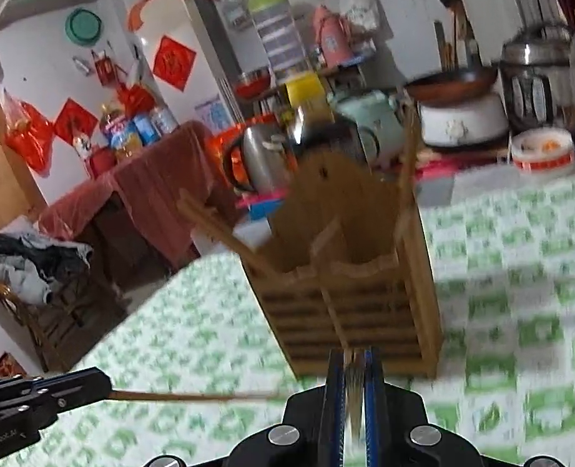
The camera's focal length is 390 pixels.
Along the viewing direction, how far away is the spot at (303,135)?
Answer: 0.34 metres
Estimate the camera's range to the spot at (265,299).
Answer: 0.34 metres
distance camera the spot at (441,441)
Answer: 0.07 metres
